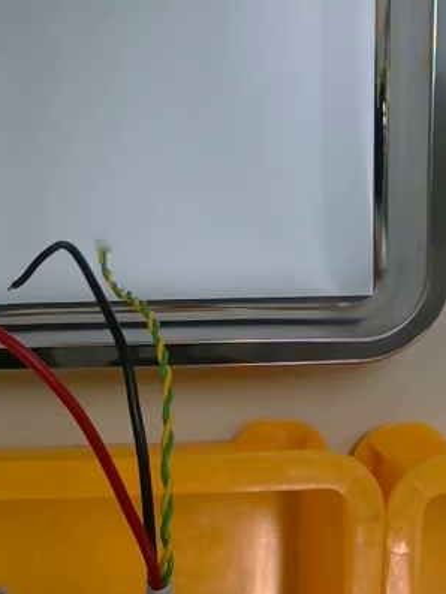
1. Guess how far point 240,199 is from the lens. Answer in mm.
281 millimeters
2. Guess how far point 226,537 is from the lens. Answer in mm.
295 millimeters
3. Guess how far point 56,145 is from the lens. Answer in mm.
271 millimeters
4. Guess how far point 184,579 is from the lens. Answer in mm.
295 millimeters
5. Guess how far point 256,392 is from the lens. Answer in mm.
291 millimeters
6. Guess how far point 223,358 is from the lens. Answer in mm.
256 millimeters
